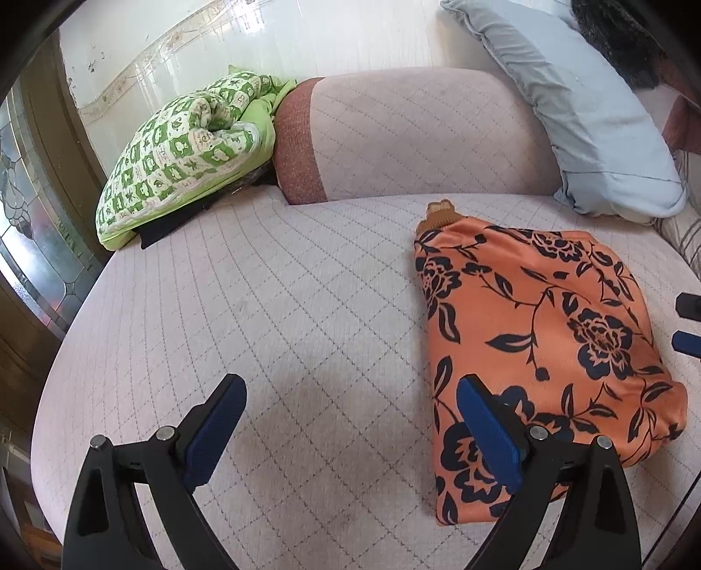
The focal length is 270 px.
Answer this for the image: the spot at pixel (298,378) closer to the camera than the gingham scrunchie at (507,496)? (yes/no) No gingham scrunchie in view
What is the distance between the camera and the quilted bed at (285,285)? 307 mm
